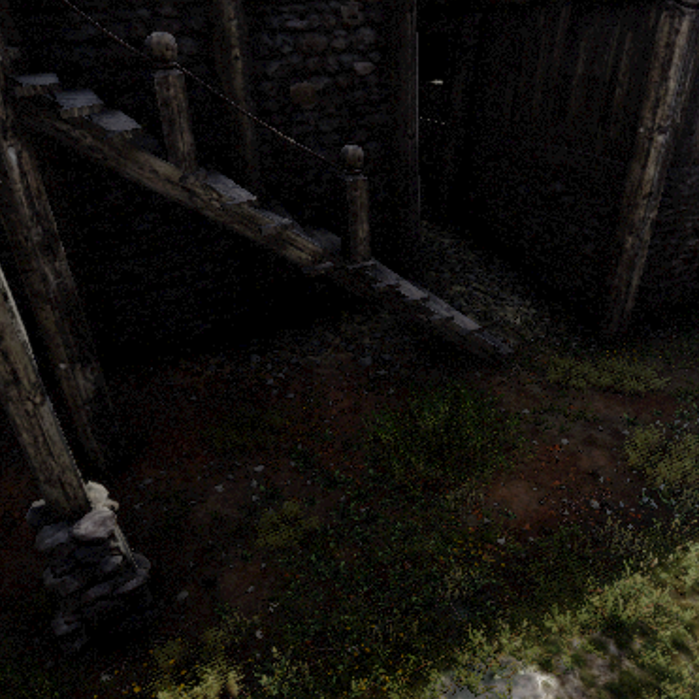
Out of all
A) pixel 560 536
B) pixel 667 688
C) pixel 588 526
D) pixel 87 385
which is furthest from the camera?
pixel 87 385

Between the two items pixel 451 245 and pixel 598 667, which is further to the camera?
pixel 451 245

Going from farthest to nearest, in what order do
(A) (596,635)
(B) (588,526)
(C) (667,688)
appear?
(B) (588,526)
(A) (596,635)
(C) (667,688)

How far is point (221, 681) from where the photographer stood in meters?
4.69

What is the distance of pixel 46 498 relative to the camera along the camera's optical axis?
15.3ft

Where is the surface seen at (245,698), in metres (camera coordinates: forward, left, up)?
(4.66, 0.83, -2.83)

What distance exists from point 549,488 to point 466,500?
1.01m

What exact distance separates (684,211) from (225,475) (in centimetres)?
813

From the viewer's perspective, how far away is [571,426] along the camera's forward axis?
25.9 feet

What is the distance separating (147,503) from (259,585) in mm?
1848

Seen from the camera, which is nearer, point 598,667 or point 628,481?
point 598,667

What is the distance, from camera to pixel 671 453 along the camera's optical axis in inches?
272

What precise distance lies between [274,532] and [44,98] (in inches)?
178

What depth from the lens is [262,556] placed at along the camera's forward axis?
604 centimetres

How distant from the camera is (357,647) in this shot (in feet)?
16.1

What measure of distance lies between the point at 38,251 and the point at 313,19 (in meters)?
4.84

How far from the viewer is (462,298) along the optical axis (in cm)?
1077

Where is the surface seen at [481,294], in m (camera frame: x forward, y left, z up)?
(10.88, -2.40, 0.92)

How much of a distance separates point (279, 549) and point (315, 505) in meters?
0.75

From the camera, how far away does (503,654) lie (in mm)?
4727

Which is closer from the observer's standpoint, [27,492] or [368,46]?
[27,492]

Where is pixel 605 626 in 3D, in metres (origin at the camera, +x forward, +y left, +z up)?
(4.91, -2.25, -2.44)

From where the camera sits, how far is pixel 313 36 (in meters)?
8.57
